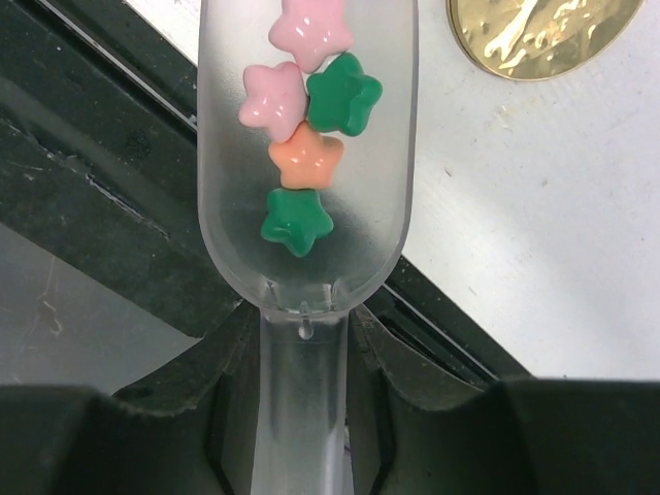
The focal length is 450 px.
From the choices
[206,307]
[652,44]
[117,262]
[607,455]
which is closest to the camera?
[607,455]

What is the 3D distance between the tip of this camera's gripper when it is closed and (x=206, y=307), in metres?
0.193

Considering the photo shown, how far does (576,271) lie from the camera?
306 millimetres

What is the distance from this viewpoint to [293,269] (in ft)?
0.412

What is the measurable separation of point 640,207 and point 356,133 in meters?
0.239

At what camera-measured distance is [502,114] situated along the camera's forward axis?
240mm

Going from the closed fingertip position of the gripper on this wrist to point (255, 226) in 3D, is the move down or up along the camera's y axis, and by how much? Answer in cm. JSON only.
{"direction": "up", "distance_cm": 2.4}

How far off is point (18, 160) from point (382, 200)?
23.5cm

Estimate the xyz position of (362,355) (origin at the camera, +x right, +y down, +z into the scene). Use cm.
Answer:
(0.7, 2.2, 9.3)

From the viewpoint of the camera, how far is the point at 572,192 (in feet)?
0.882

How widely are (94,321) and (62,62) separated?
19.2 centimetres

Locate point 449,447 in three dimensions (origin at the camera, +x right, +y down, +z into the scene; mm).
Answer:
(12, 19, 44)

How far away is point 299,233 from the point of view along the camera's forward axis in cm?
12.4

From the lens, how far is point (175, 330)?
0.339m

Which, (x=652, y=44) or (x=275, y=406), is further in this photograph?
(x=652, y=44)

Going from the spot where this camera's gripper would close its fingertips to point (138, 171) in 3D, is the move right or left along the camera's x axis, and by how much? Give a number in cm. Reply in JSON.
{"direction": "left", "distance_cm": 10.4}

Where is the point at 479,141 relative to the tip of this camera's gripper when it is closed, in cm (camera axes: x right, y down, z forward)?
(9.1, -7.6, 10.0)

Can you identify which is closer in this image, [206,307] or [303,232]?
[303,232]

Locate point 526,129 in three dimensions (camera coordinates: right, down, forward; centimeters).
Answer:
(10.6, -6.4, 24.5)

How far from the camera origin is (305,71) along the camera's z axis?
121 millimetres

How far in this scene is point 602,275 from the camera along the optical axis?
1.012 feet

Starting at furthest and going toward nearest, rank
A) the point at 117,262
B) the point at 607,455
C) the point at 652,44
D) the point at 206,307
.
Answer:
the point at 206,307 → the point at 117,262 → the point at 652,44 → the point at 607,455

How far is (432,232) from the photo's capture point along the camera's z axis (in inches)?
11.27

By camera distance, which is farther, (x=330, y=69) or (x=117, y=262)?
(x=117, y=262)

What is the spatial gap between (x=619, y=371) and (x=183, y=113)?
0.384 metres

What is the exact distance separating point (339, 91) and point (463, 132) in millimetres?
146

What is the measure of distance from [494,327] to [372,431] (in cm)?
29.3
